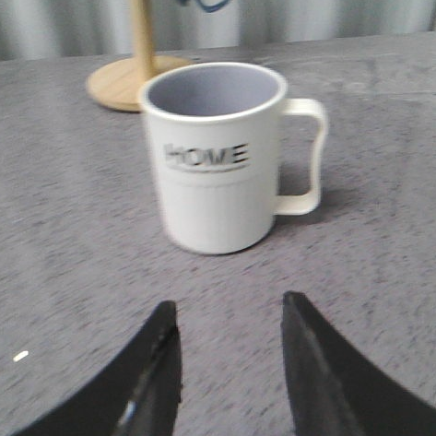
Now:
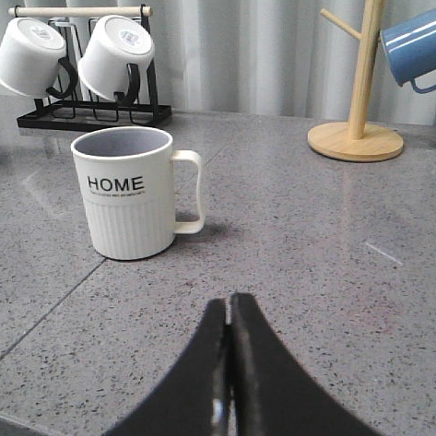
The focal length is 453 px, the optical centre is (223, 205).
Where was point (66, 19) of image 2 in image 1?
out of view
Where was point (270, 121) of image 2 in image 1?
[44, 67]
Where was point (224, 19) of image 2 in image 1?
out of view
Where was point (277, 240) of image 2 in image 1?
[37, 262]
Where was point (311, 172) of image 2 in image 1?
[93, 138]
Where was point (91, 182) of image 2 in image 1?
out of view
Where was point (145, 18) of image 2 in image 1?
out of view
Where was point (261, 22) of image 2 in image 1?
out of view
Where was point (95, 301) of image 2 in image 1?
out of view
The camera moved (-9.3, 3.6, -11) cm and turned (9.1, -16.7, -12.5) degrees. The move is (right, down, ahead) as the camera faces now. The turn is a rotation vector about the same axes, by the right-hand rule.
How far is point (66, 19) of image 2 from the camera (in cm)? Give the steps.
Same point in image 1: out of view, so can't triangulate
Depth ≈ 76.5 cm
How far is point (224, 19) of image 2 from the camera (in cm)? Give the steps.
Same point in image 1: out of view, so can't triangulate
Depth ≈ 77.8 cm
